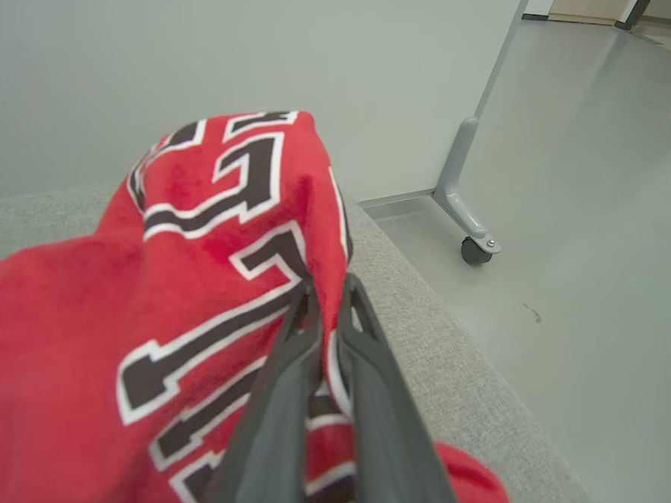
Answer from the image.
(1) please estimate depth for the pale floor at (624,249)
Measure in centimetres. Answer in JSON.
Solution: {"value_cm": 89.7}
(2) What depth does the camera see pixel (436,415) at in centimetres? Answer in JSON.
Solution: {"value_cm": 17.4}
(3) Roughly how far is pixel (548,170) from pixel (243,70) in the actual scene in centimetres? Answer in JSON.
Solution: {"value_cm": 96.2}
